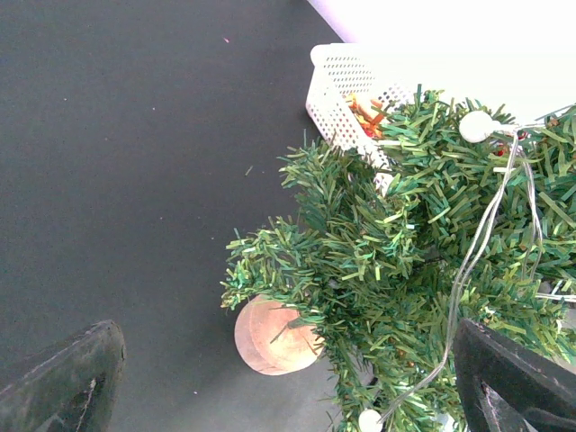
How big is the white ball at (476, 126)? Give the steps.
Actual size ≈ 1.5 cm
Edges: (465, 115), (487, 137)
Size in the image = √((487 − 465)² + (137 − 115)²) = 31 px
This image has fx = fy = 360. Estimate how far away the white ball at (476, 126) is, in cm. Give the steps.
Distance = focal length × actual size / size in the image = 360 × 1.5 / 31 = 17.4 cm
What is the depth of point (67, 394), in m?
0.072
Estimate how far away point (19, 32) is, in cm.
46.0
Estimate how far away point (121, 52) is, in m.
0.520
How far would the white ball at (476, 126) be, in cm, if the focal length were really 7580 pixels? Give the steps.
Distance = focal length × actual size / size in the image = 7580 × 1.5 / 31 = 366.8 cm
